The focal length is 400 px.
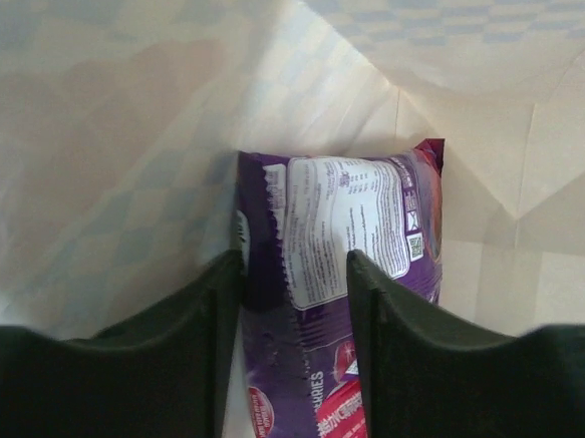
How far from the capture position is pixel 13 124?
0.10 m

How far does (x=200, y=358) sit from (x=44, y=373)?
50 mm

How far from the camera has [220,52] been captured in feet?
0.47

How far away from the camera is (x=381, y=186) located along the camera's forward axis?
0.539 feet

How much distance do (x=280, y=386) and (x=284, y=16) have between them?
14.7 cm

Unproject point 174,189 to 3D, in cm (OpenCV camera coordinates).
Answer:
(-4.1, -1.0, 13.7)

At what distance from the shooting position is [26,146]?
0.11 m

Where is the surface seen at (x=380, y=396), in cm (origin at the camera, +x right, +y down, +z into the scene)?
(2.1, 4.2, 9.2)

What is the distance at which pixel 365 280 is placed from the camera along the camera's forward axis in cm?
11.1

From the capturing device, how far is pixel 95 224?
0.396 ft

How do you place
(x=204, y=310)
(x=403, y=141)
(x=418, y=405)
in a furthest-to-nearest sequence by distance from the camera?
(x=403, y=141) > (x=204, y=310) > (x=418, y=405)

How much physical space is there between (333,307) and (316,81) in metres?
0.10

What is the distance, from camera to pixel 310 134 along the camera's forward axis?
0.596 feet

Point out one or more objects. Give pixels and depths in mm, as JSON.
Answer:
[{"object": "purple packet", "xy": [345, 220], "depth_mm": 148}, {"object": "cream-white bag", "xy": [120, 121], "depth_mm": 123}]

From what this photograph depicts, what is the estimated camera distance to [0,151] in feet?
0.34

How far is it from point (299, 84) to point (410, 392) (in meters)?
0.14

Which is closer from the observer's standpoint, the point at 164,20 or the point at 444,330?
the point at 444,330

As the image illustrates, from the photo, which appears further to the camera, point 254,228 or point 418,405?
point 254,228
